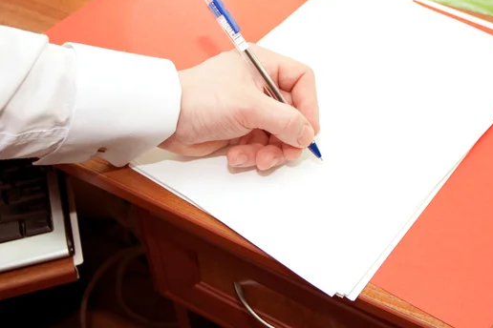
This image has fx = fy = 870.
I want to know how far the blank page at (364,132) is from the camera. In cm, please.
63.9 centimeters
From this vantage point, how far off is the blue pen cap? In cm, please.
64.2 centimeters
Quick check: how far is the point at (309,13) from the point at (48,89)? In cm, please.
24.8 centimeters
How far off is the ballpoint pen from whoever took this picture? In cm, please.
63.3 centimeters
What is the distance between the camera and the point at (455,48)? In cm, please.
70.8 centimeters
